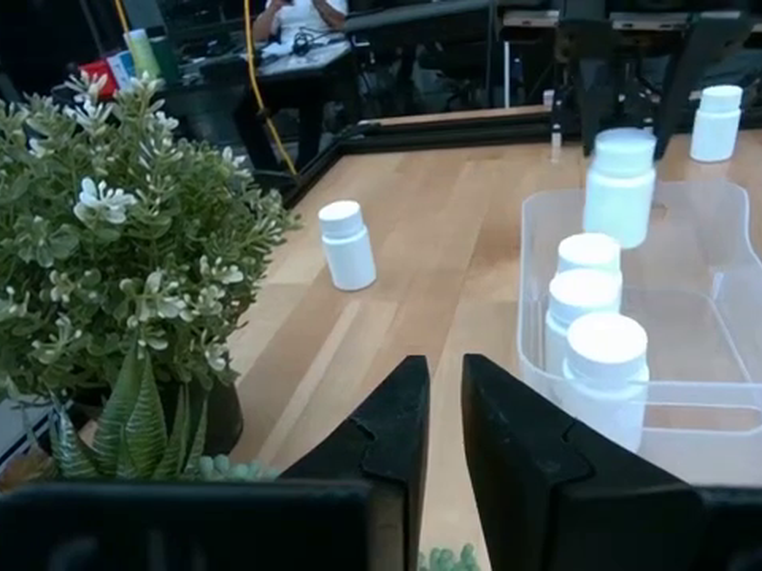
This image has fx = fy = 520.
- Between the bottle @ (342, 224) and the plant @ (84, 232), which would min() with key set to pixel x return, the bottle @ (342, 224) or the plant?
- The plant
- Which sits closer to the frame's right border: the plant or the bottle @ (342, 224)?
- The bottle
- In 'the plant is ___ the camera than the bottle @ (342, 224)', which phrase, farther from or closer to, would make the sentence wrong?
- Farther from
